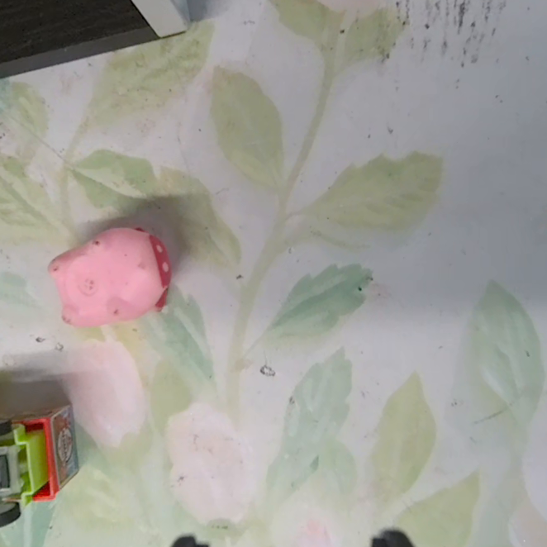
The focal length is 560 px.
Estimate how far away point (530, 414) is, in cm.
21.1
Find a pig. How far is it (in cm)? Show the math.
Location: (111, 277)
Edge pixels: (59, 292), (169, 261)
Span in the image = sqrt((169 - 59)^2 + (292 - 261)^2) = 114 px
Real span ≈ 4.2 cm
Distance = focal length * real span / span in the image = 560 * 4.2 / 114 = 20.6 cm
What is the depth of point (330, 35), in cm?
22.0
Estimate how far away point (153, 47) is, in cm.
22.5
